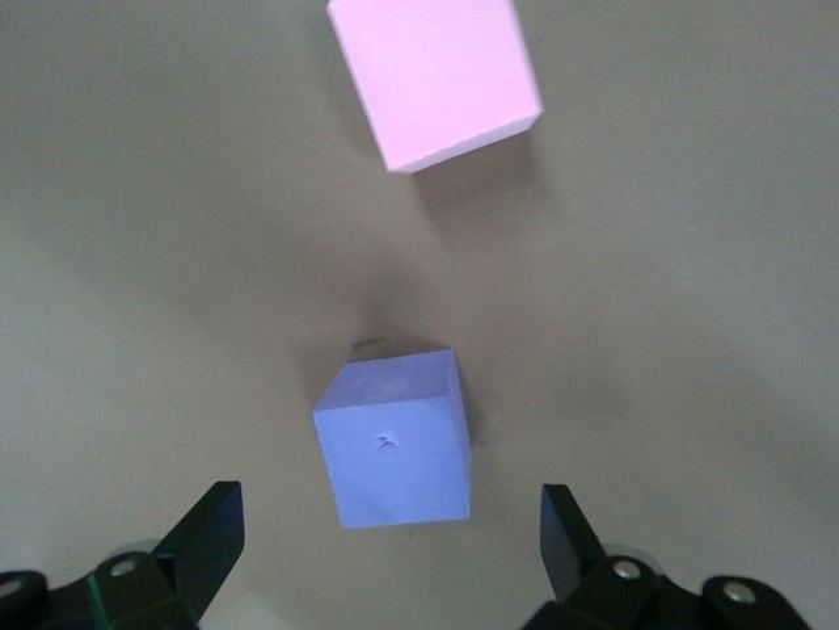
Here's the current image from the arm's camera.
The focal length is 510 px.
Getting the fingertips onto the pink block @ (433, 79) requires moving 1 centimetre right, 15 centimetres up and 3 centimetres forward.
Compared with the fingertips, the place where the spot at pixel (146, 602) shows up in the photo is lower.
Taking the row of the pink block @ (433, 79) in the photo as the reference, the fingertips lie below it.
